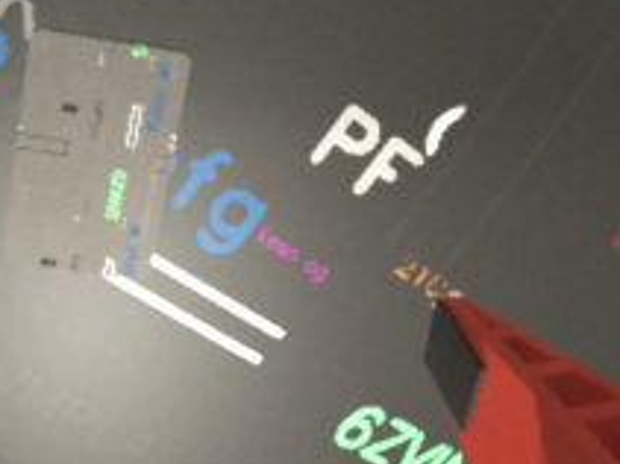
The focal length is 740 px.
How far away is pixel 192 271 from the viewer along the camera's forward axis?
270mm

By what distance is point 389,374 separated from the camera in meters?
0.311

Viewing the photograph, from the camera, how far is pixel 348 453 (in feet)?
1.069

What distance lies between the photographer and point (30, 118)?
0.232m

